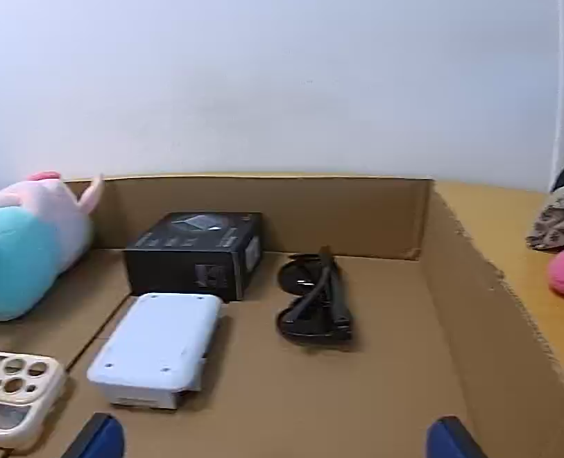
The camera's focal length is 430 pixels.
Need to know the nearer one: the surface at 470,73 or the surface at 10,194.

the surface at 10,194

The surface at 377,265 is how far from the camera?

41 centimeters

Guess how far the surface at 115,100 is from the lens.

88 centimeters

